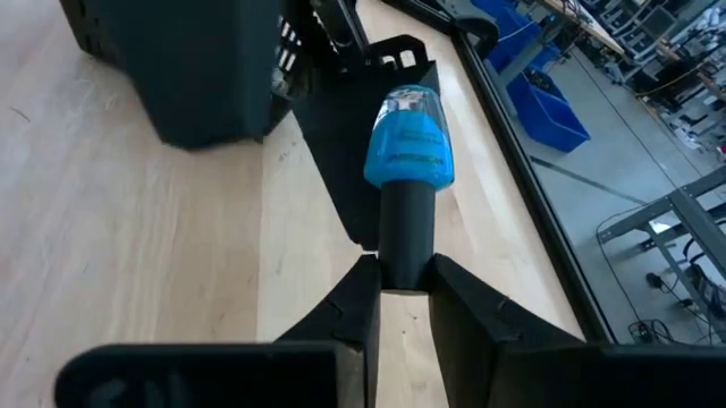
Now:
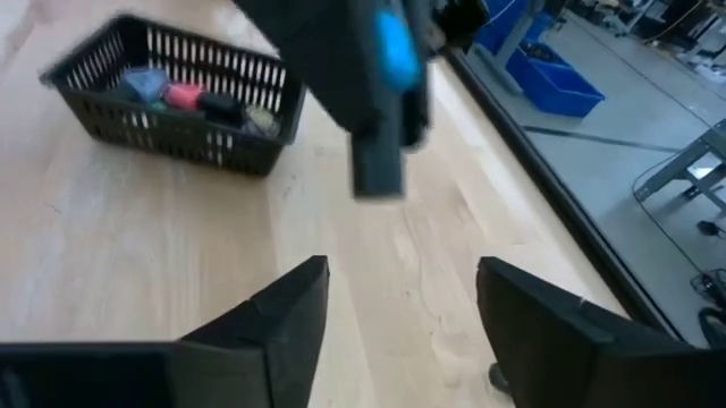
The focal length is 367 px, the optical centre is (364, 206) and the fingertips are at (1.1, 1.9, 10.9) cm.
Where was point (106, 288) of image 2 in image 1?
[67, 216]
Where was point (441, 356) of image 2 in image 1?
[410, 356]
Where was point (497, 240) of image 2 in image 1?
[482, 251]
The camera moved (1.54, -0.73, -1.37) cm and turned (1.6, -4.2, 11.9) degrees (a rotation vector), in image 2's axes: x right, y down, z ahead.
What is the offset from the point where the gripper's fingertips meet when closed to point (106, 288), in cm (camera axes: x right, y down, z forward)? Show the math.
Match in image 1: (67, 216)
Lens distortion: small
With the camera's turn undone = (67, 216) rotated by (-1.6, 4.2, -11.9) degrees = (117, 281)
Disparity in x = 117 - 106 = 11 px
Pixels from centre = 117 - 364 = -247 px
Depth = (focal length · move right - pixels from centre · move ahead) / disparity = (367 · 1.54 - (-247) · (-1.37)) / 11 = (565.18 - 338.39) / 11 = 226.79 / 11 = 20.6 cm
Right of the camera ≈ -14.7 cm
Down from the camera ≈ 4.7 cm
From the fingertips = (right, down, depth) - fingertips = (-14.7, 4.7, 20.6) - (1.1, 1.9, 10.9) = (-15.8, 2.8, 9.7) cm
Would the fingertips close on that exact spot? no
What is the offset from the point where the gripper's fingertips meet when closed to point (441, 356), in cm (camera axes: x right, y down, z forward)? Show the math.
Match in image 1: (410, 356)
Lens distortion: small
With the camera's turn undone = (410, 356) rotated by (-1.6, 4.2, -11.9) degrees = (470, 354)
Disparity in x = 470 - 441 = 29 px
Pixels from centre = 470 - 364 = 106 px
Depth = (focal length · move right - pixels from centre · move ahead) / disparity = (367 · 1.54 - 106 · (-1.37)) / 29 = (565.18 - (-145.22)) / 29 = 710.4 / 29 = 24.5 cm
Right of the camera = (x - centre x) · depth / focal length = (441 - 364) · 24.5 / 367 = 5.1 cm
Down from the camera = (y - centre y) · depth / focal length = (356 - 206) · 24.5 / 367 = 10.0 cm
From the fingertips = (right, down, depth) - fingertips = (5.1, 10.0, 24.5) - (1.1, 1.9, 10.9) = (4.0, 8.1, 13.6) cm
Would the fingertips close on that exact spot? no
